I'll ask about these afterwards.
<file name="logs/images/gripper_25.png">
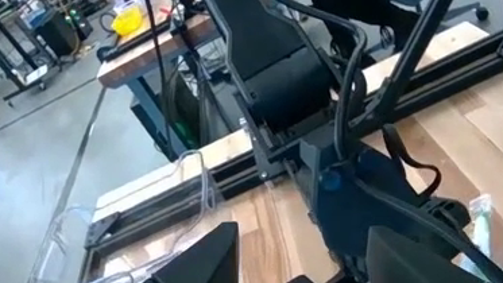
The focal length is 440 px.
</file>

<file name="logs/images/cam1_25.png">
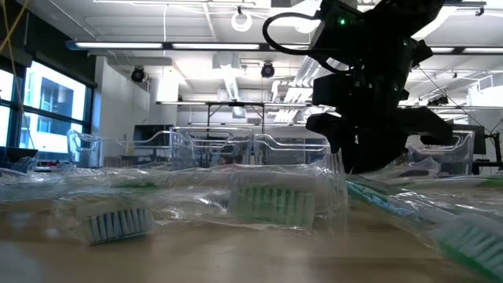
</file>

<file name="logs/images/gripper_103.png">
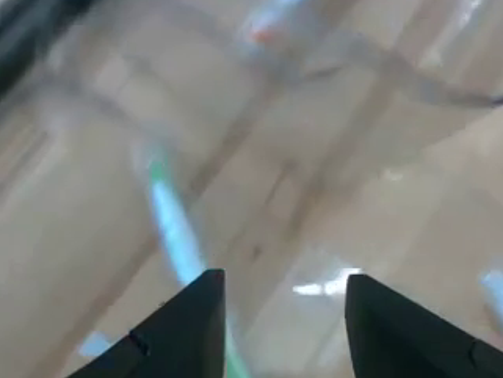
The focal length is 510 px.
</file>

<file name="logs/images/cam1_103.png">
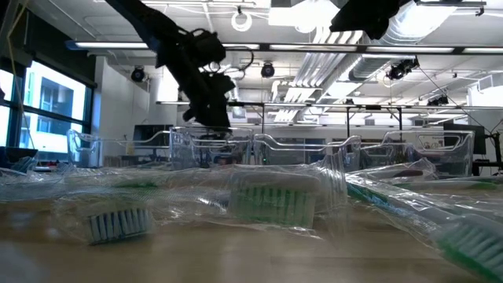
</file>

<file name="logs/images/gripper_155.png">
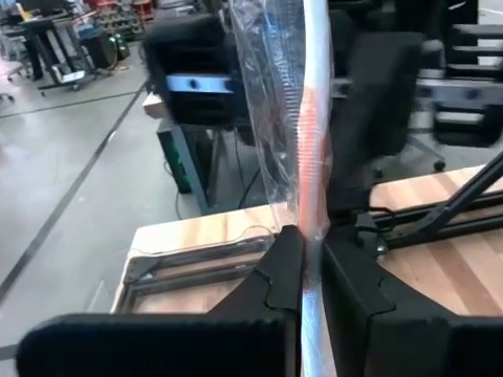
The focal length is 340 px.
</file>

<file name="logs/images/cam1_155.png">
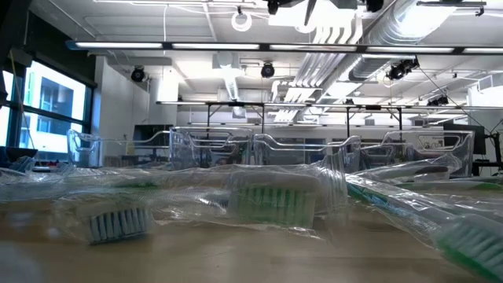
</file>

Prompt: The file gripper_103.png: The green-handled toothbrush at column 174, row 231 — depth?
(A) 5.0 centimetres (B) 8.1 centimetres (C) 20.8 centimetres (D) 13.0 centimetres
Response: C

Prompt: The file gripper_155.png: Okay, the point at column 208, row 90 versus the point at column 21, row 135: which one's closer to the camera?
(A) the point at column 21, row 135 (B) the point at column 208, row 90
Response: B

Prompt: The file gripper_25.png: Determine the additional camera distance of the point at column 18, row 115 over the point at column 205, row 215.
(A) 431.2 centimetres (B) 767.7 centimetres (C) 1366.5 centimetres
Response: A

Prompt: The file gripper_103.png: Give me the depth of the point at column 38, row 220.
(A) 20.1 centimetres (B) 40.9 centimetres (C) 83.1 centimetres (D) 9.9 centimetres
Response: A

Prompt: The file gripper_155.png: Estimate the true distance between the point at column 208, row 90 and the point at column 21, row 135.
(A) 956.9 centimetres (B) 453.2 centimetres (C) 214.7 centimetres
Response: B

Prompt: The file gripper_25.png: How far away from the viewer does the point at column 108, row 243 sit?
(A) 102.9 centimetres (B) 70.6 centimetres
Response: B

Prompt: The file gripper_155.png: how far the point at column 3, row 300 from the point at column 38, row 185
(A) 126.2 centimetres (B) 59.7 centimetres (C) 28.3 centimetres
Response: A

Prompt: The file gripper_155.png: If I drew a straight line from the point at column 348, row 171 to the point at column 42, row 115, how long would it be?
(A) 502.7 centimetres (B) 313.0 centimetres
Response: A

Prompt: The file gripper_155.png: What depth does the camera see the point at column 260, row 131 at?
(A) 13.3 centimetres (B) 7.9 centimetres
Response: A

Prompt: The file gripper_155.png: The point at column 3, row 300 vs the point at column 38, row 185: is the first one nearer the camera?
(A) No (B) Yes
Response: B

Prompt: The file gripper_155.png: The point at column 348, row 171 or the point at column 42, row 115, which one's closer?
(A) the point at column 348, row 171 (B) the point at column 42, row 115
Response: A

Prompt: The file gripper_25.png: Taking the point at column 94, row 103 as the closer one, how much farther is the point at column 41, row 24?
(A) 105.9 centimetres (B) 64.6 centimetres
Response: A

